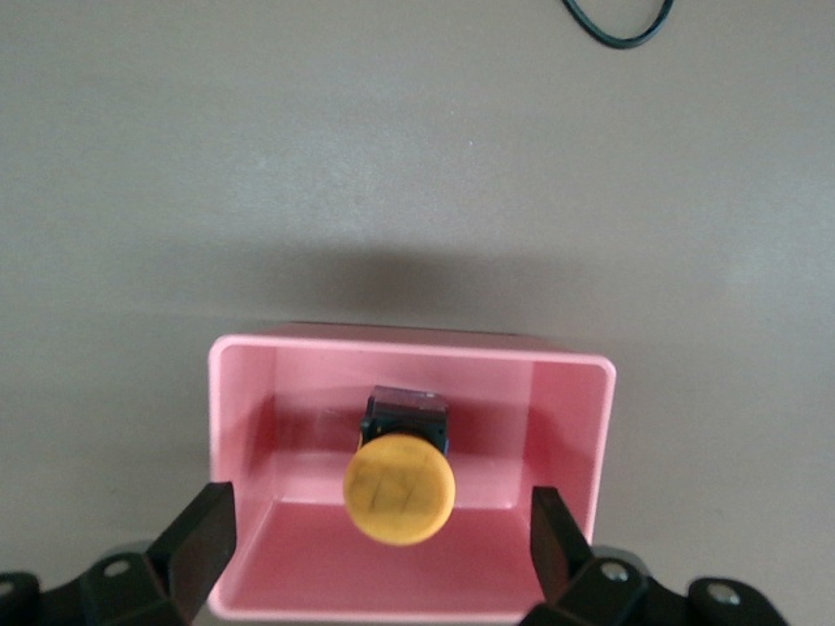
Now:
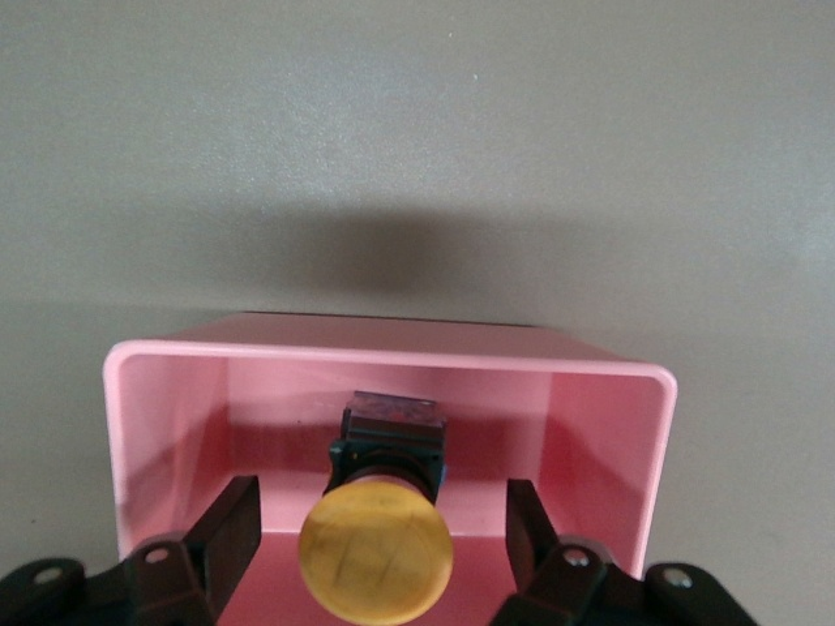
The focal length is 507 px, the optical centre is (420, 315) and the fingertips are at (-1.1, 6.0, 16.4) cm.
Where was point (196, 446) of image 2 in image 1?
[256, 423]
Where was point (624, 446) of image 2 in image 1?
[580, 423]
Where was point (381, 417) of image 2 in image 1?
[398, 403]
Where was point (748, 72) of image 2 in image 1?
[679, 140]
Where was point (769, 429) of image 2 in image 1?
[709, 421]
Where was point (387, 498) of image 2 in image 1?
[408, 446]
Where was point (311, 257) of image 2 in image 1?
[343, 280]
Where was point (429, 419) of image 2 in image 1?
[435, 405]
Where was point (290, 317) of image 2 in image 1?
[326, 325]
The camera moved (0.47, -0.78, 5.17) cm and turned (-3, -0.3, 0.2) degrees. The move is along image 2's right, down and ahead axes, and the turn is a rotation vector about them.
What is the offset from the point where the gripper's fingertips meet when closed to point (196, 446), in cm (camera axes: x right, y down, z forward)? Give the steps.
In image 1: (256, 423)
Lens distortion: small
Corrected for the turn = (256, 423) rotated by (3, 0.3, -0.2) degrees = (261, 396)
Parallax in x = 261 - 196 = 65 px
Pixels from centre = 261 - 420 = -159 px
Depth = (focal length · move right - pixels from centre · move ahead) / parallax = (507 · 0.47 - (-159) · 5.17) / 65 = (238.29 - (-822.03)) / 65 = 1060.32 / 65 = 16.3 cm
Right of the camera = (x - centre x) · depth / focal length = (196 - 420) · 16.3 / 507 = -7.2 cm
Down from the camera = (y - centre y) · depth / focal length = (446 - 315) · 16.3 / 507 = 4.2 cm
Offset = (right, down, depth) - fingertips = (-7.2, 4.2, 16.3) - (-1.1, 6.0, 16.4) = (-6.1, -1.8, -0.1) cm
Would the fingertips close on that exact spot? no
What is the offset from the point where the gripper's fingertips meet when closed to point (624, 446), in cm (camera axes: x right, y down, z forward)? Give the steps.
In image 1: (580, 423)
Lens distortion: small
Corrected for the turn = (580, 423) rotated by (3, 0.3, -0.2) degrees = (582, 395)
Parallax in y = 395 - 446 = -51 px
Pixels from centre = 395 - 315 = 80 px
Depth = (focal length · move down - pixels from centre · move ahead) / parallax = (507 · (-0.78) - 80 · 5.17) / (-51) = (-395.46 - 413.6) / (-51) = -809.06 / (-51) = 15.9 cm
Right of the camera = (x - centre x) · depth / focal length = (624 - 420) · 15.9 / 507 = 6.4 cm
Down from the camera = (y - centre y) · depth / focal length = (446 - 315) · 15.9 / 507 = 4.1 cm
Offset = (right, down, depth) - fingertips = (6.4, 4.1, 15.9) - (-1.1, 6.0, 16.4) = (7.5, -1.9, -0.5) cm
Would the fingertips close on that exact spot? no
